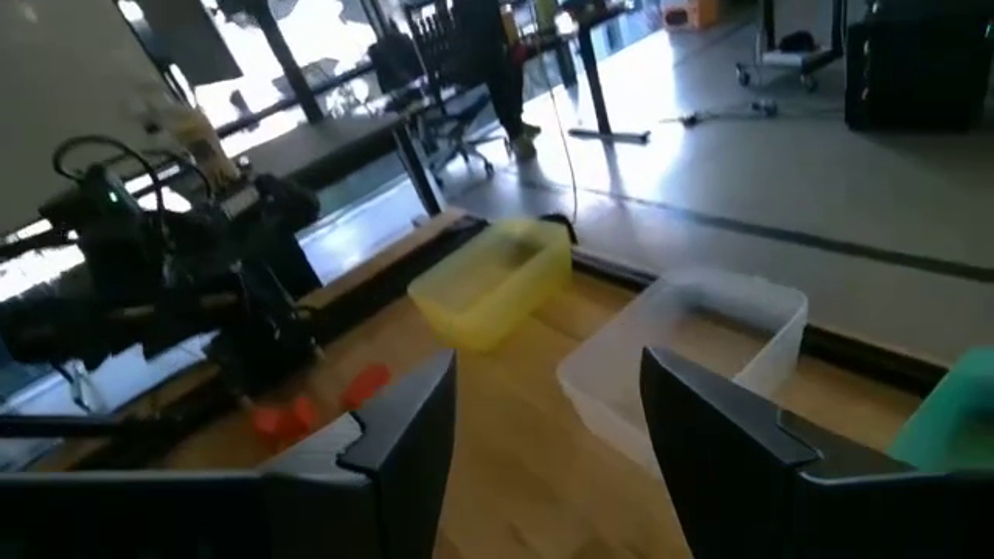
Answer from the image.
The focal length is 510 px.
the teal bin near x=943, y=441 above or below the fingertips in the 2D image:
below
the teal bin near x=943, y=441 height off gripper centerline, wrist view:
6 inches down
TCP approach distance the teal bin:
7 inches
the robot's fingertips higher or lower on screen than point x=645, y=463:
higher
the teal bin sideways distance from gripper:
11 inches to the right
